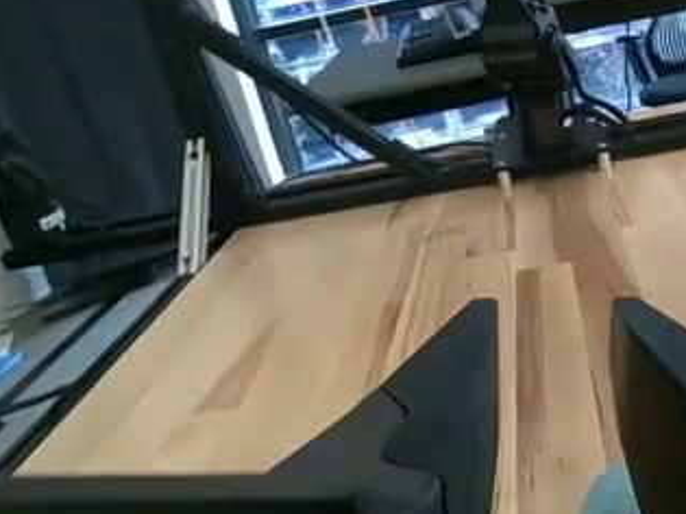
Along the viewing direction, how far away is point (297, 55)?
14.3 feet

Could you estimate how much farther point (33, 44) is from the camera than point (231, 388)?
9.5 feet

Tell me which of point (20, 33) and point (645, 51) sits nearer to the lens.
point (645, 51)

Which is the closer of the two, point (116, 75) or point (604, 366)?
point (604, 366)

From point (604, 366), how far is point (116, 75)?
11.2 feet

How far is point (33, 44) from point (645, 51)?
8.9 feet

